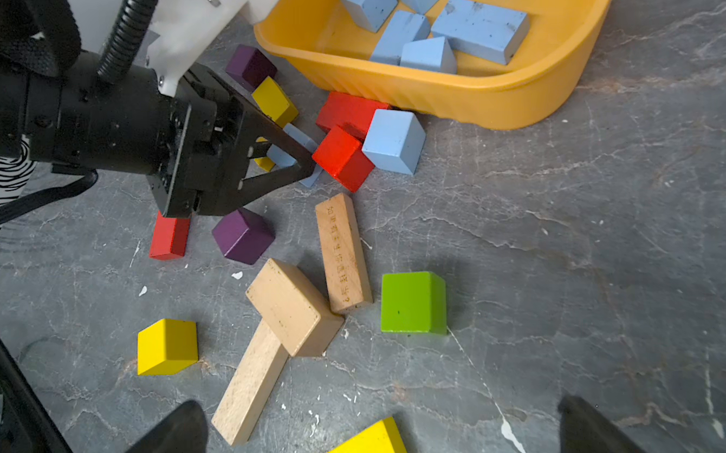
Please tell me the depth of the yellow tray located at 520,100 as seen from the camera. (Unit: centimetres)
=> Around 18.3 cm.
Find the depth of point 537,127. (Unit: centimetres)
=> It's 21.9 cm away.
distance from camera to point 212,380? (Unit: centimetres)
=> About 28.6 cm from the camera.
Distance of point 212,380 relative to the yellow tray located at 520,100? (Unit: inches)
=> Best guess: 11.0 in.
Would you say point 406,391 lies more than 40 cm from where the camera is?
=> No
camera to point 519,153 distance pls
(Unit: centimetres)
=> 22.1 cm.
